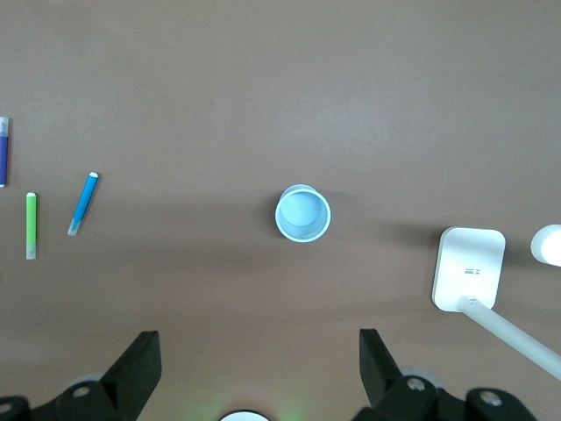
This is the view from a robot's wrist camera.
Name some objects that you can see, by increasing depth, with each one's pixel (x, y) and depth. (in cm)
- purple marker: [3, 148], 63.3 cm
- green marker: [31, 197], 64.5 cm
- white desk lamp: [469, 262], 64.7 cm
- light blue cup: [302, 215], 64.8 cm
- blue marker: [81, 209], 64.8 cm

